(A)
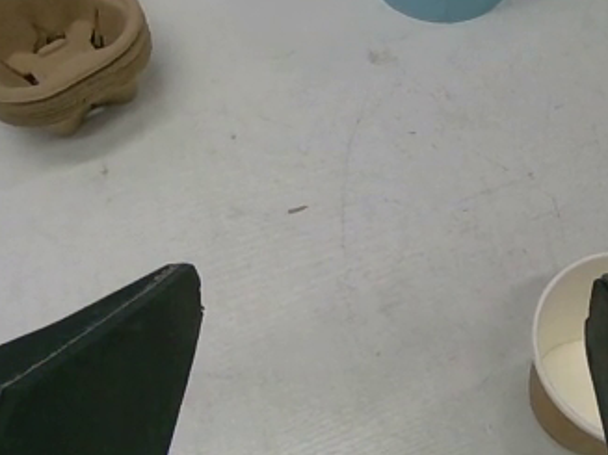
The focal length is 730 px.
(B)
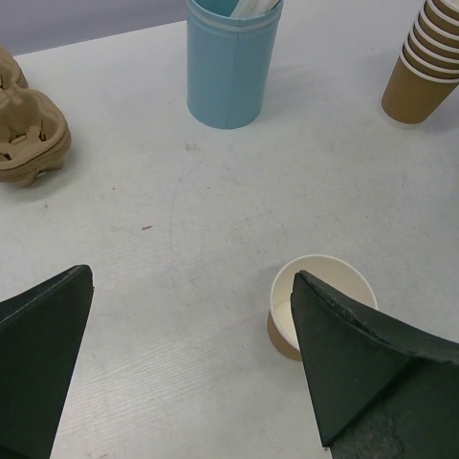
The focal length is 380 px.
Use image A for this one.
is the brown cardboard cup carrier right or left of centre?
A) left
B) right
A) left
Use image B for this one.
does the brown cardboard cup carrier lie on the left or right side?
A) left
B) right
A) left
